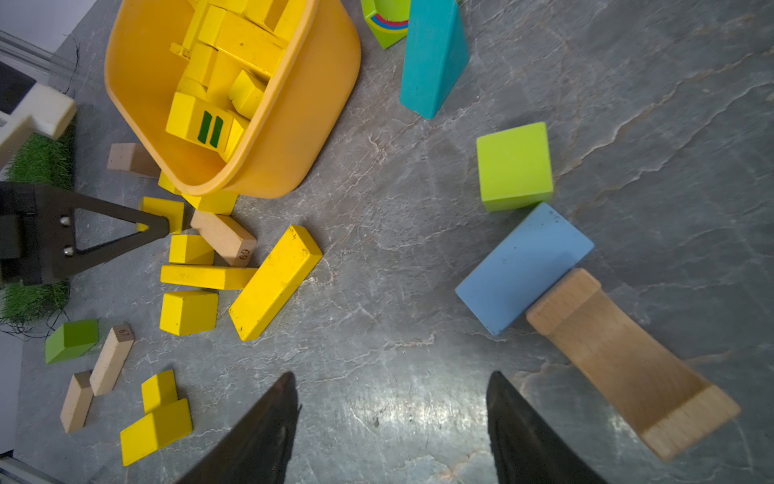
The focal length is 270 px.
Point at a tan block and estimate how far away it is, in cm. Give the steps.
Location: (224, 237)
Opposite edges: (212, 247), (235, 222)
Apparent size = √((235 − 212)² + (247 − 222)²) = 34 px
Real size ≈ 2.9 cm
Depth = focal length × real size ÷ apparent size = 270 × 2.9 ÷ 34 = 23.0 cm
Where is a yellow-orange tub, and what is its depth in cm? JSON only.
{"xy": [302, 126], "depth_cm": 17.6}
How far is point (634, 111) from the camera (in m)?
0.129
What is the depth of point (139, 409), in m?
0.292
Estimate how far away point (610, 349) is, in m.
0.115
